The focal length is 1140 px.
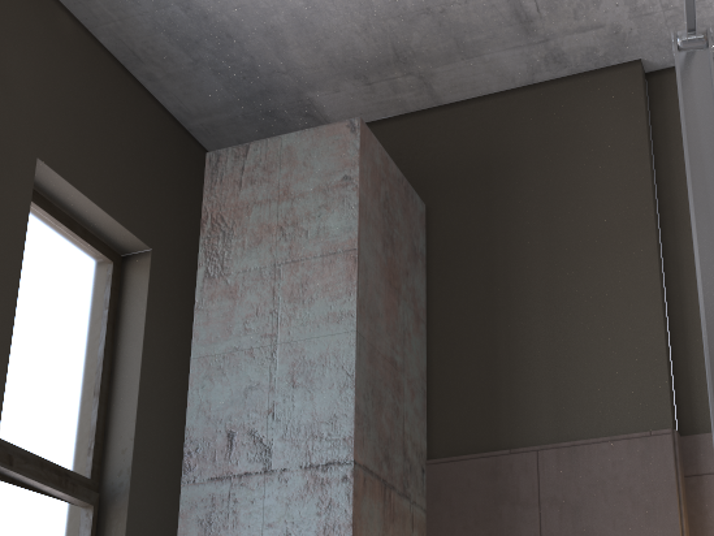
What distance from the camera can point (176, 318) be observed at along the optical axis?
5985 mm

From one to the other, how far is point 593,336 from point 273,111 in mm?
2194

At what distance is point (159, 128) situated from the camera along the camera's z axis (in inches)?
245

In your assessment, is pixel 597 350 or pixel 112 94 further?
pixel 112 94

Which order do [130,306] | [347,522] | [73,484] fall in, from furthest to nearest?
1. [130,306]
2. [73,484]
3. [347,522]

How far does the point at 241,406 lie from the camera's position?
4878mm

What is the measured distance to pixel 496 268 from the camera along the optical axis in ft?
18.4

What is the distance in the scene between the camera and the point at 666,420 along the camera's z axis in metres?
4.90

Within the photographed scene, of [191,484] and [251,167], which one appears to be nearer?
[191,484]

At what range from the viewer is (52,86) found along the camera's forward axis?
214 inches

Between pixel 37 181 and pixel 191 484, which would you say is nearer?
pixel 191 484

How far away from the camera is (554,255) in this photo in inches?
217

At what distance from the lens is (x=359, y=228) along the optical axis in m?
5.05

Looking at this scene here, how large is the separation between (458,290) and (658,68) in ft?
5.07

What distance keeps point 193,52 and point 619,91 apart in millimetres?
2126

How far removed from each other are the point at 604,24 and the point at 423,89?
101cm

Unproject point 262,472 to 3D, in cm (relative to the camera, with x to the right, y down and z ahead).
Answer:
(-39, 84, 469)

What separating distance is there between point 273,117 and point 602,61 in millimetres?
1777

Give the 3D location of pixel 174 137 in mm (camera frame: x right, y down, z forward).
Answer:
(-963, -682, 6348)

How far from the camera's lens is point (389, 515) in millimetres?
4759

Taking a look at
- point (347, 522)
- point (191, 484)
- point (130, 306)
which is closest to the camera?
point (347, 522)

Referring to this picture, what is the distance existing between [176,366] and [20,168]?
1316mm

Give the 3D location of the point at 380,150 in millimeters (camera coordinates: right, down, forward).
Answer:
(115, -543, 5476)
